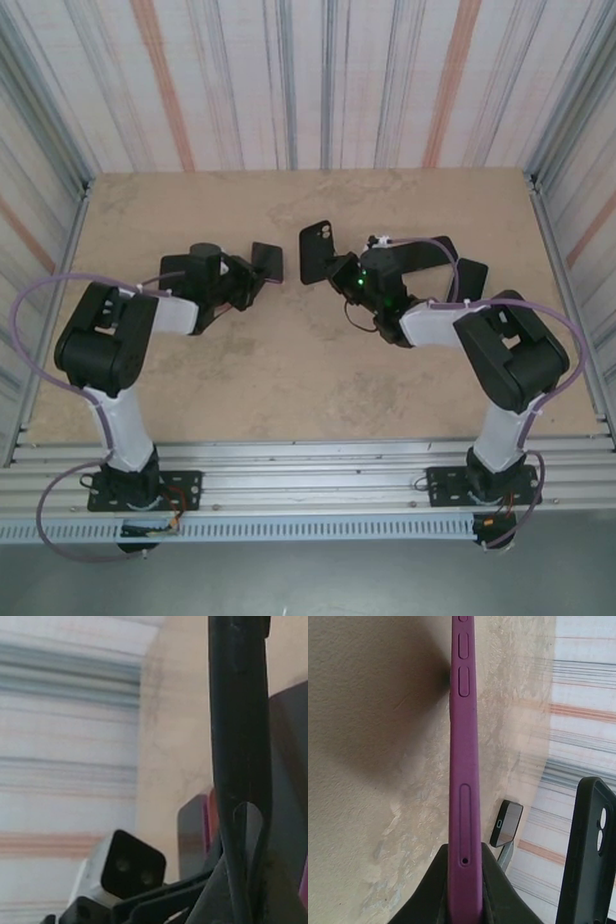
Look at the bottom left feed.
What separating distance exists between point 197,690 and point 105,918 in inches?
11.43

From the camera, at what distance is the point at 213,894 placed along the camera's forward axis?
7.1 cm

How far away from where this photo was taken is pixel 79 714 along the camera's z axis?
777 millimetres

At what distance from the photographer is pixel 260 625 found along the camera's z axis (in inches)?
3.15

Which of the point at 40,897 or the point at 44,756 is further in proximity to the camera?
the point at 44,756

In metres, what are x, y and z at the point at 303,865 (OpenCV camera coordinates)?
(0.066, 0.043, 0.217)

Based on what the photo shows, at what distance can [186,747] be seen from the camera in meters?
0.511

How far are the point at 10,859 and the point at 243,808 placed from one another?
671 mm

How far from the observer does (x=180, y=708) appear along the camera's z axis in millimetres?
543

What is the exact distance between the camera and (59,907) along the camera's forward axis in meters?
0.704

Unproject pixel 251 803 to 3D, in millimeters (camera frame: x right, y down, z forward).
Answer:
(14, 5, 71)

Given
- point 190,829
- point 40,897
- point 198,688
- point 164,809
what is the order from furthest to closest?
point 40,897, point 164,809, point 198,688, point 190,829

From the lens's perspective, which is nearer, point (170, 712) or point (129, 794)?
point (170, 712)

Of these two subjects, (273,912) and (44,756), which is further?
(44,756)

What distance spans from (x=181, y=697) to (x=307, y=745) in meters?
0.306

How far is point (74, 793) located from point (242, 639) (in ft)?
2.234

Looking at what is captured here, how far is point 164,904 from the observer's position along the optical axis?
0.770ft

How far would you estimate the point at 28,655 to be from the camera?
2.439 ft

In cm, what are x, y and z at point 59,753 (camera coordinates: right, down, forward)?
(-13.5, -2.6, 75.4)

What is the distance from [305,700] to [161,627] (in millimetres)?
428

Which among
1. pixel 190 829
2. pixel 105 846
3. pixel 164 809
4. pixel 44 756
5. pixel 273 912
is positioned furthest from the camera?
pixel 44 756

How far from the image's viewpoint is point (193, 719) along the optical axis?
496 millimetres

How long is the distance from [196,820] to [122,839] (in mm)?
140
